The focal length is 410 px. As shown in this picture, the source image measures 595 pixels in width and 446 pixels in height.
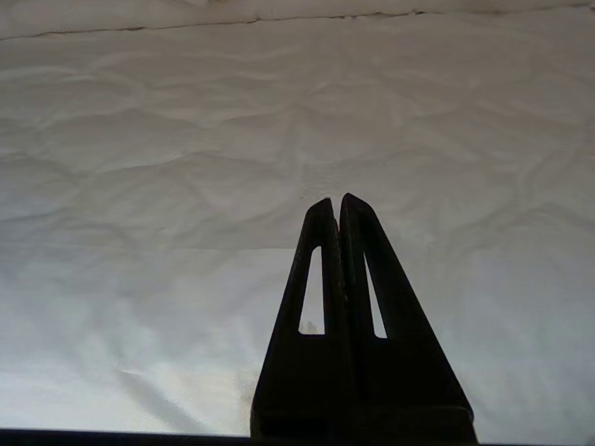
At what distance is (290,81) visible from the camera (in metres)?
0.772

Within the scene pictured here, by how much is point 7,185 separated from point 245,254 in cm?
35.8

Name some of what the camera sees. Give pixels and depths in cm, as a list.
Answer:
- white duvet (150, 155): 59.5 cm

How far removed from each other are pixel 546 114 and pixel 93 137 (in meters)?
0.723

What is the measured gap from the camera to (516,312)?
390mm

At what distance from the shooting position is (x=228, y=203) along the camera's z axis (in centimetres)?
50.5

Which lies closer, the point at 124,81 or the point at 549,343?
the point at 549,343

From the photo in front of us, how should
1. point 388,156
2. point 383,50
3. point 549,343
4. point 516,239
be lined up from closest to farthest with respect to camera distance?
point 549,343 → point 516,239 → point 388,156 → point 383,50

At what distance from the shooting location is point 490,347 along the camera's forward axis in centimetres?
37.9

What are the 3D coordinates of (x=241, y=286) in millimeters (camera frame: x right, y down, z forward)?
(-57, 64, 411)

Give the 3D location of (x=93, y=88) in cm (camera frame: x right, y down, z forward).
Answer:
(-38.3, -25.2, 76.8)

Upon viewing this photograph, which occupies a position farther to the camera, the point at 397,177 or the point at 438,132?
the point at 438,132

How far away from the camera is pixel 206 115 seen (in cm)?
68.2

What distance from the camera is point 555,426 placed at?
0.370 meters

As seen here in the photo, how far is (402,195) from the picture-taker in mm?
508

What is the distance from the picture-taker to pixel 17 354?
385 millimetres

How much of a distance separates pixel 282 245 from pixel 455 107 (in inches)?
16.73

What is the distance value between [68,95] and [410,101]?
61.5cm
